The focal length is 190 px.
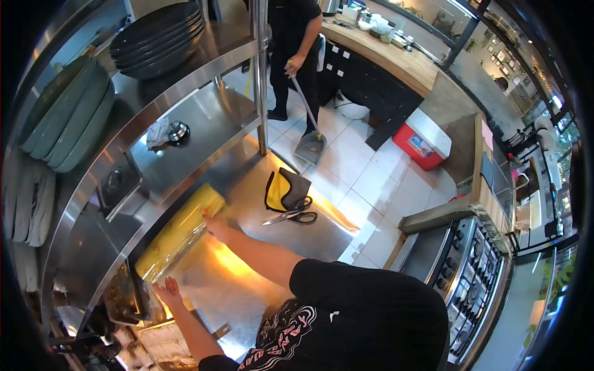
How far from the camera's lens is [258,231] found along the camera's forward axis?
2.236 feet

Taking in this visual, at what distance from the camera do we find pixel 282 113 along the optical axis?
1.652 m

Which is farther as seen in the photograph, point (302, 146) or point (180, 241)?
point (302, 146)

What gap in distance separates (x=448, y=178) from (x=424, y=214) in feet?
3.378

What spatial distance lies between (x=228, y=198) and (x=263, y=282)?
35.1cm

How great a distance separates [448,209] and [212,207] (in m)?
1.405

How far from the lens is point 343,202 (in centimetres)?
157.5

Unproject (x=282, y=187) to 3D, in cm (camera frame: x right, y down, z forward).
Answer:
(-4.0, 1.1, 73.3)

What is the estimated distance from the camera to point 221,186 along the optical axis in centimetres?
73.0

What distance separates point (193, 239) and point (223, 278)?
18.0cm

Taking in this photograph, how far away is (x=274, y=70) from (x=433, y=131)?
1.618 metres

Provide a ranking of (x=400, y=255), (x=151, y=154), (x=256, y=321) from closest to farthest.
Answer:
(x=151, y=154)
(x=256, y=321)
(x=400, y=255)

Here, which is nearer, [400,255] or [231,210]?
[231,210]

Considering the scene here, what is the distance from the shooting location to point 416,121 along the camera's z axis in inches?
59.62

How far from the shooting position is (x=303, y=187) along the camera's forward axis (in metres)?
0.741

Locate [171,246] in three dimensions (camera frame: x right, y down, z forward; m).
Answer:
(-0.421, 0.213, 0.541)

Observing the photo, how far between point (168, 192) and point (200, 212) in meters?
0.153

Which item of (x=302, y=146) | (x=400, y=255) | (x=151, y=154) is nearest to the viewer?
(x=151, y=154)

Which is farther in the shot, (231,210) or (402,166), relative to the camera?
(402,166)

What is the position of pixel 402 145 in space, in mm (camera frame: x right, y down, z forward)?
(1138, -406, 1721)

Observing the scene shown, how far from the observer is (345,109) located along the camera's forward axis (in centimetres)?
186.3

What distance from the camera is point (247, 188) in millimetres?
736

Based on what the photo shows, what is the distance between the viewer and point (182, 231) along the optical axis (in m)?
0.566
